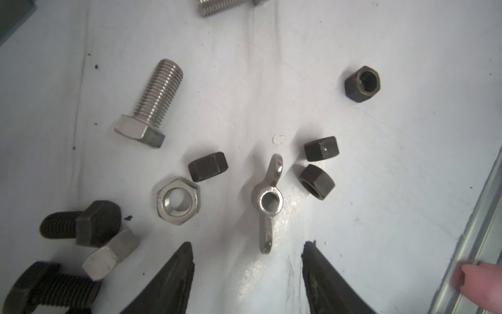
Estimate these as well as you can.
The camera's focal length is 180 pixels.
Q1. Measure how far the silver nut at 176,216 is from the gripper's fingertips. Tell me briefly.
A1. The distance from the fingertips to the silver nut at 176,216 is 47 mm.

